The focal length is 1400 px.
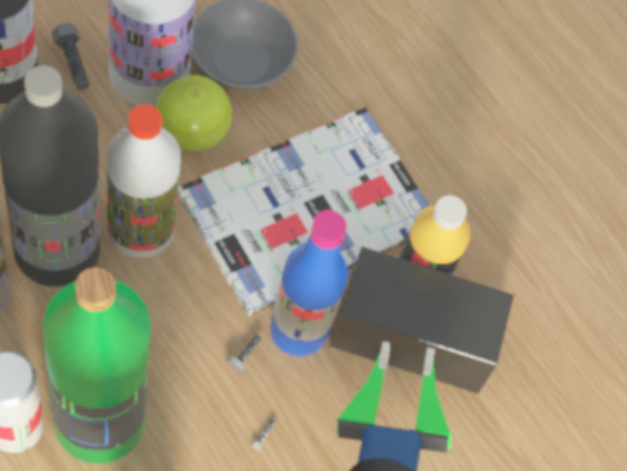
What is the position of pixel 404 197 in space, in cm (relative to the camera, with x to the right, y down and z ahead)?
(9.7, -4.1, 149.6)

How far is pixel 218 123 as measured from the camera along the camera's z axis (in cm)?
145.3

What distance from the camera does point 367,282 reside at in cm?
136.6

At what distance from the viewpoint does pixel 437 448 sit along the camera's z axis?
1214mm

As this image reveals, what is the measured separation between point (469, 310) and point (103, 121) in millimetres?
449

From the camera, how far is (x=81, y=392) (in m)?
1.16

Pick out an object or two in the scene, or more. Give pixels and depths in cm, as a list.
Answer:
- bolt (68,44): 151.9 cm
- bottle (142,185): 130.2 cm

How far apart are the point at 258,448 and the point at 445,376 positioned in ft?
0.67

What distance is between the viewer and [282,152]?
4.926 ft

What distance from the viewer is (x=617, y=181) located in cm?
155.2

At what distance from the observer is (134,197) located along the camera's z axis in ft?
4.34

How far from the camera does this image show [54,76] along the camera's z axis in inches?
45.59

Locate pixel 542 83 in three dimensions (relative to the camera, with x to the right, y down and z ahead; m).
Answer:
(0.262, -0.174, 1.599)
